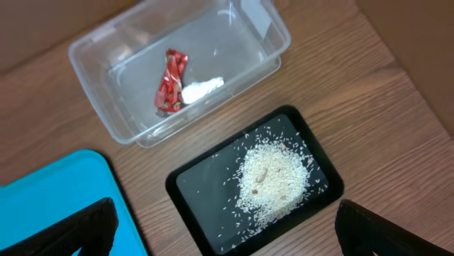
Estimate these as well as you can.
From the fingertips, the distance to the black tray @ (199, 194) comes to 35.3 centimetres.
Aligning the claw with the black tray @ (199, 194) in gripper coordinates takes 4.9 centimetres left and 22.3 centimetres down.
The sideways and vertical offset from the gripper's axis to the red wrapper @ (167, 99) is 10.5 centimetres left and 5.5 centimetres down.
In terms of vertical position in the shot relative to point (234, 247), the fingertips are further up.
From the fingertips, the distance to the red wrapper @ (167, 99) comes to 34.5 centimetres.
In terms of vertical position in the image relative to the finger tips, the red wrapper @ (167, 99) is further up.
